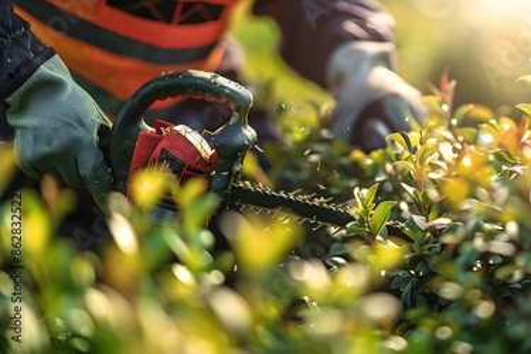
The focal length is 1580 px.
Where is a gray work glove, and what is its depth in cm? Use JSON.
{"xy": [58, 130], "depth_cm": 204.4}
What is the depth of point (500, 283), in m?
1.579
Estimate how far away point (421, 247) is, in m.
1.674
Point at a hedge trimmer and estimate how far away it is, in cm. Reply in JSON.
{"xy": [203, 150], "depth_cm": 190.4}
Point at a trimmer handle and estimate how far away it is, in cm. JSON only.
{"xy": [190, 88], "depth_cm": 192.6}
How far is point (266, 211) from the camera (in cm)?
191.6
